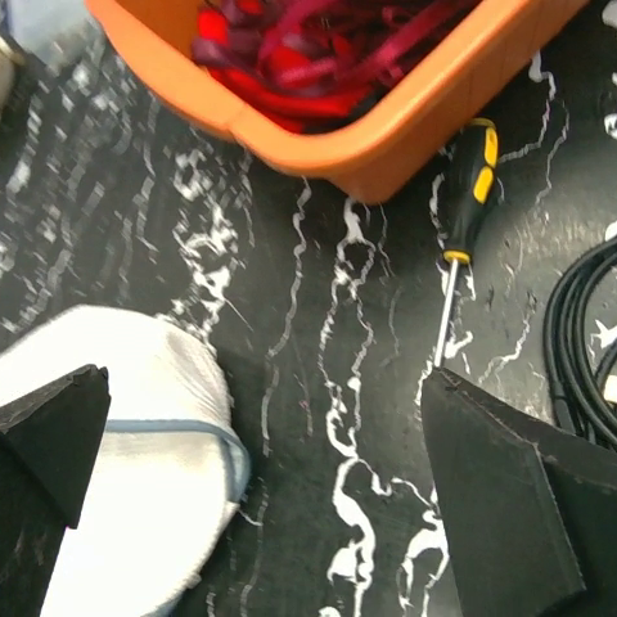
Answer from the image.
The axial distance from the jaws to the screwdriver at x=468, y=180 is 17.7 cm.
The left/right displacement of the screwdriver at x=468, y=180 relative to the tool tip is 11.2 cm to the right.
